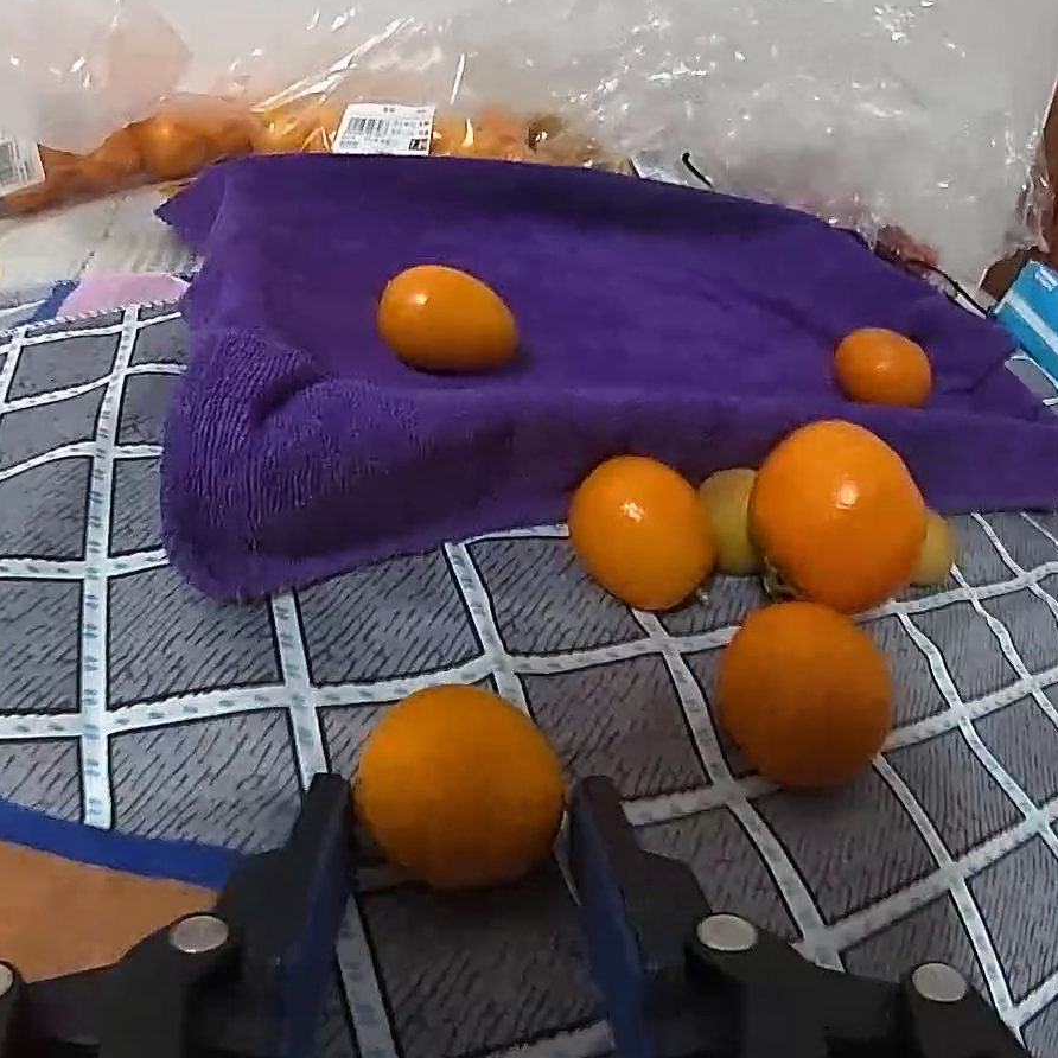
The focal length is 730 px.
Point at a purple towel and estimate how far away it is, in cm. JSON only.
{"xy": [681, 319], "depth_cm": 27.3}
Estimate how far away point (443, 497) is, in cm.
15.7
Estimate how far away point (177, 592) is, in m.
0.148
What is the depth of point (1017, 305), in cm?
35.9
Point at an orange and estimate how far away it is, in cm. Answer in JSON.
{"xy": [457, 784], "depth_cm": 10.5}
